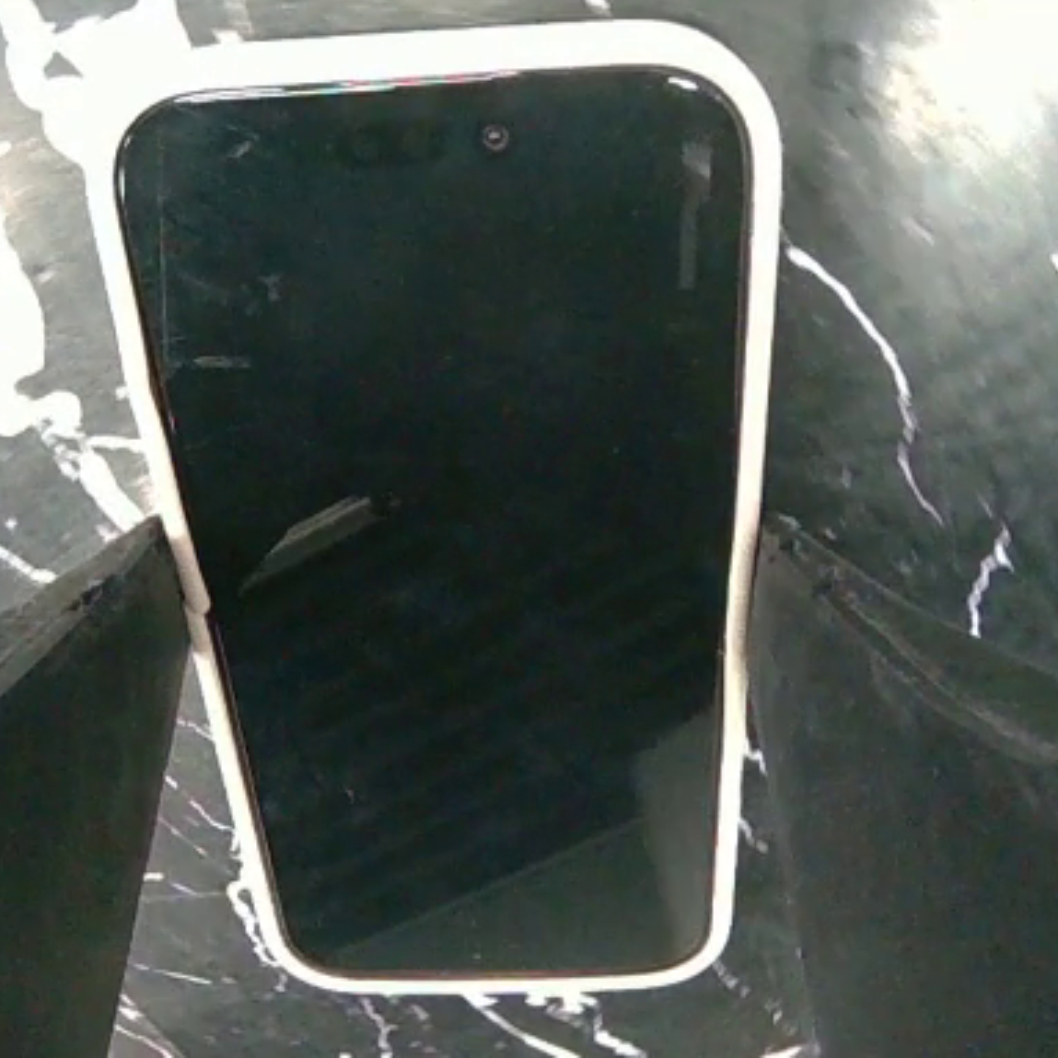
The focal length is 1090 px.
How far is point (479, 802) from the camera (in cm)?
16.1
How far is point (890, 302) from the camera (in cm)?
13.4
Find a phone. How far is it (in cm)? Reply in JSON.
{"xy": [440, 283], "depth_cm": 12.7}
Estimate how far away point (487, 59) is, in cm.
11.8
